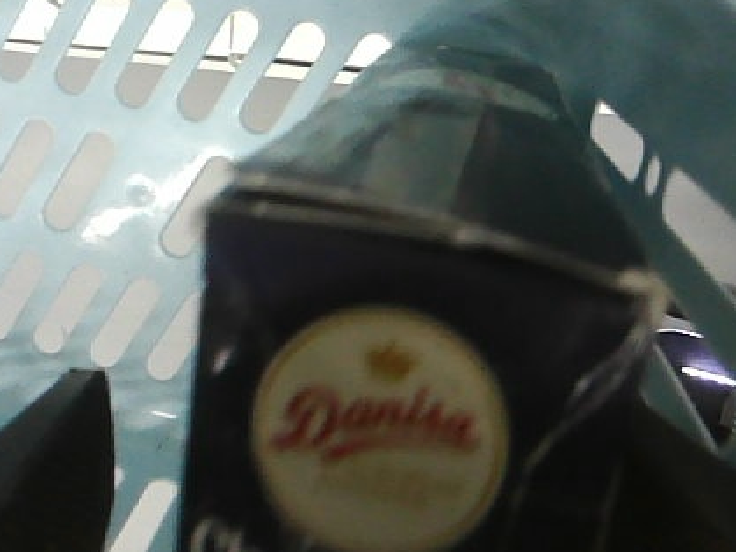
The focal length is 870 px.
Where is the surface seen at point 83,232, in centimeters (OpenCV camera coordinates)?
(-8.4, -1.3, 25.2)

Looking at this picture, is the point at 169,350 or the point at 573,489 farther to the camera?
the point at 169,350

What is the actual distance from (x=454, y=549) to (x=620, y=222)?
0.035 m

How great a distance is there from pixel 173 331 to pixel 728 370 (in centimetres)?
17.1

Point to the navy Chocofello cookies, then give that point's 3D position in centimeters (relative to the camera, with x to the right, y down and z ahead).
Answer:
[378, 435], at (0.1, 1.4, 7.8)

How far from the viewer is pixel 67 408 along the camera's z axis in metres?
0.101

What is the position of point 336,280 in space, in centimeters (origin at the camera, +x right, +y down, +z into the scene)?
(-0.3, 0.0, 7.6)

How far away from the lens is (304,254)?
76mm

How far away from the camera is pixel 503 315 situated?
0.243 feet

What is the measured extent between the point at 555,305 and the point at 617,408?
0.034ft

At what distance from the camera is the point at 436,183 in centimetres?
8.2

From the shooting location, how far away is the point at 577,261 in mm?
73

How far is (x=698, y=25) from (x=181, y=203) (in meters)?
0.150

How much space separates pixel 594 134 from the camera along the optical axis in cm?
20.1

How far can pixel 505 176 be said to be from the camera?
0.091 meters

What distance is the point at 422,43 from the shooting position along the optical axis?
210mm

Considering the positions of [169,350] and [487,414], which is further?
[169,350]

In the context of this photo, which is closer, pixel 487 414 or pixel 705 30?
pixel 487 414
